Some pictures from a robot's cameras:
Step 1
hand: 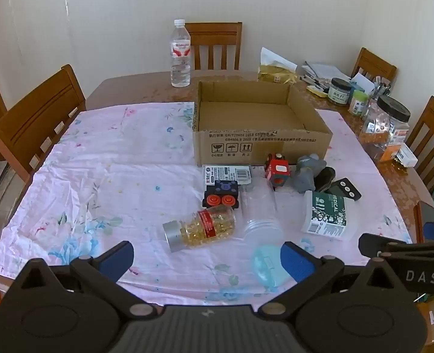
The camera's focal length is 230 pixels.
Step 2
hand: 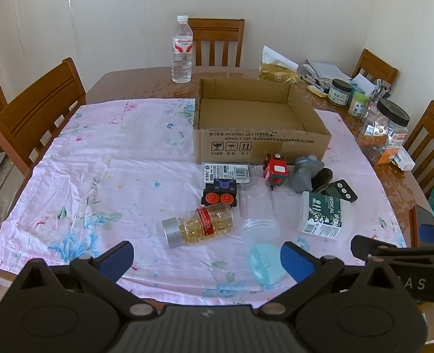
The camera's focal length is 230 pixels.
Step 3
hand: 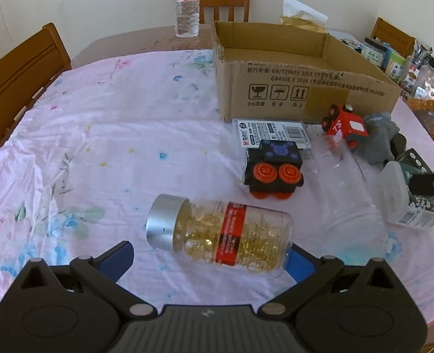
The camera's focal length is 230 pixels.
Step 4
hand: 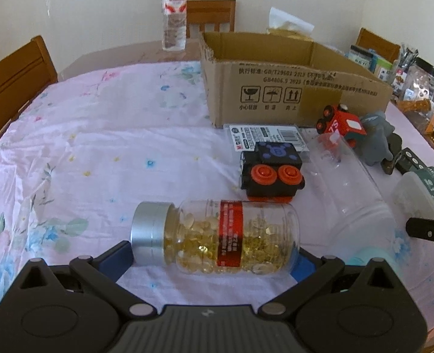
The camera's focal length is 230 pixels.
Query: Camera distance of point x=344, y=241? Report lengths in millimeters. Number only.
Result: 124
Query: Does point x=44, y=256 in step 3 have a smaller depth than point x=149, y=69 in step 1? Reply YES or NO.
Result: YES
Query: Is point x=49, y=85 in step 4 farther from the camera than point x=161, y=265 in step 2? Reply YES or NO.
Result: YES
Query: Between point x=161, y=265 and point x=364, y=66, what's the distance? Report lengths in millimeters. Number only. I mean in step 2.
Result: 1723
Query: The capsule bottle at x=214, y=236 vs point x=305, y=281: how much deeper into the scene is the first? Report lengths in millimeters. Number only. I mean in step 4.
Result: 42
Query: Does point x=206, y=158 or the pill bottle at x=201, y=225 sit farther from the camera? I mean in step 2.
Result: point x=206, y=158
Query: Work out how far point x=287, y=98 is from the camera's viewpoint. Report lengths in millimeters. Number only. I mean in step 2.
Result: 570
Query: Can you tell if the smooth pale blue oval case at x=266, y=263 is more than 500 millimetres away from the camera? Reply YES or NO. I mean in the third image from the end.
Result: NO
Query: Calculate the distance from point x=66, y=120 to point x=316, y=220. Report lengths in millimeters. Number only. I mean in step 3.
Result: 337
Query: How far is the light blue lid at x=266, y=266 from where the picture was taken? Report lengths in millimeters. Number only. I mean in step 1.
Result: 253
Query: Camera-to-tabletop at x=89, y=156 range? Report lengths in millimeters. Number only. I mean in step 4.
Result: 208
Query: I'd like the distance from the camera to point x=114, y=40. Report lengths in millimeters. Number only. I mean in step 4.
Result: 1068
